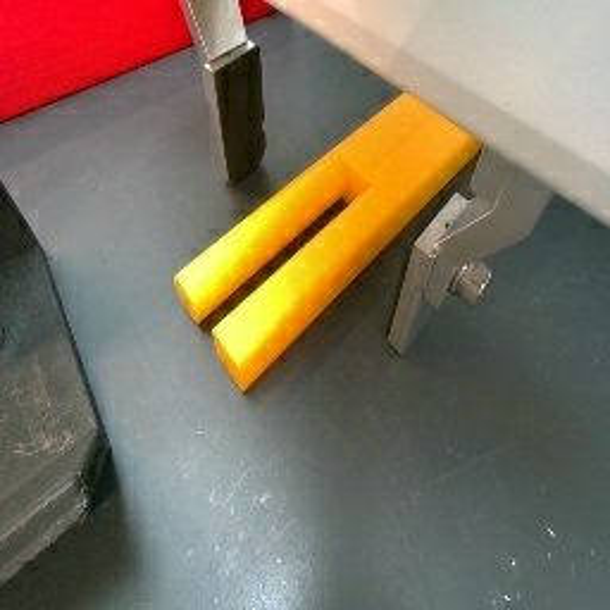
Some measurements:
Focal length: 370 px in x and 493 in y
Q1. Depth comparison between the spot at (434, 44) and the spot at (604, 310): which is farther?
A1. The spot at (604, 310) is the farther one.

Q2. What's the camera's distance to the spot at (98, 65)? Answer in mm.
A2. Close to 203 mm.

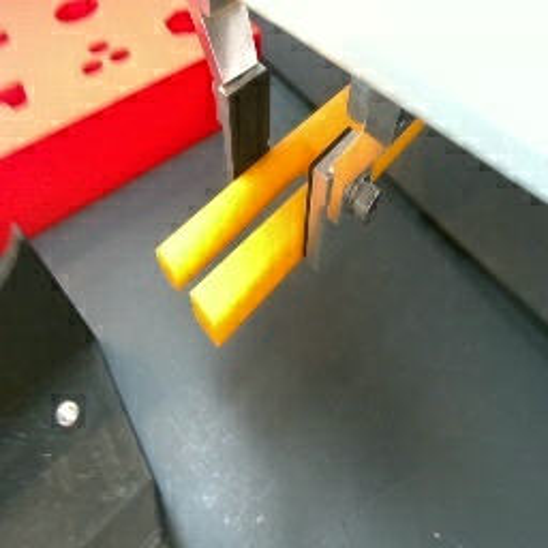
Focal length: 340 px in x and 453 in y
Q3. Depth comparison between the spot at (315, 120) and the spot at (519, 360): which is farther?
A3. The spot at (519, 360) is the farther one.

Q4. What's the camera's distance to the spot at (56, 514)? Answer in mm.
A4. Close to 151 mm.

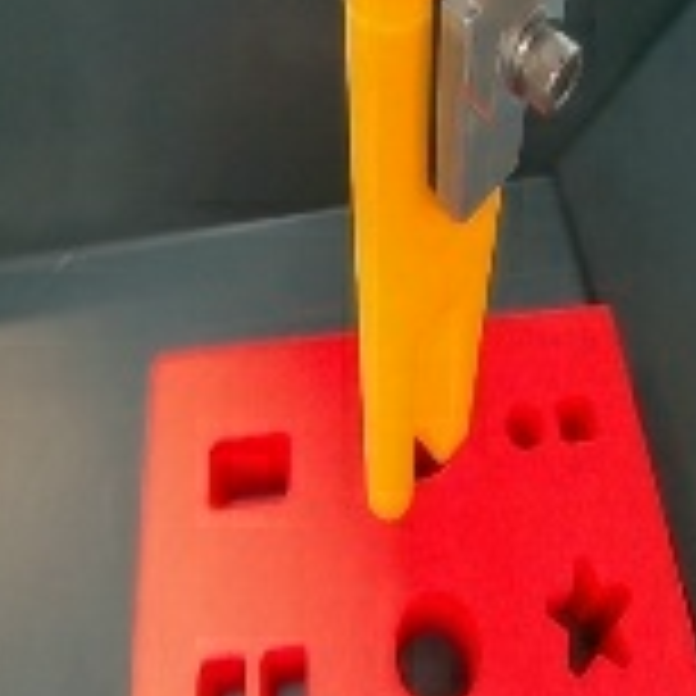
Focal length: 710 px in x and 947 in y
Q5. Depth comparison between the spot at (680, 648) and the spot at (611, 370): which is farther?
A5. The spot at (611, 370) is the farther one.

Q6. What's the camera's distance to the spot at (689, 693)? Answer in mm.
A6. Close to 287 mm.

